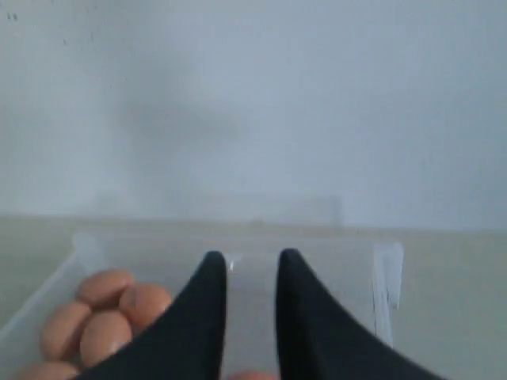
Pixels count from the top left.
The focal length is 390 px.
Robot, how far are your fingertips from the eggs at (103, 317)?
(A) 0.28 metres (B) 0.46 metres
(A) 0.28 metres
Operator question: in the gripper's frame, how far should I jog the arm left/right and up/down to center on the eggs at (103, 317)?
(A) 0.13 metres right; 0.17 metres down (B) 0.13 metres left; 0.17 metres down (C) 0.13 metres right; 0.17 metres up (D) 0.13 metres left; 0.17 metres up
(B) 0.13 metres left; 0.17 metres down
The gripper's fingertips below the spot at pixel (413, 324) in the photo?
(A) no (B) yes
(A) no
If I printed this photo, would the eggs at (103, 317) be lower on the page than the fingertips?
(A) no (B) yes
(B) yes
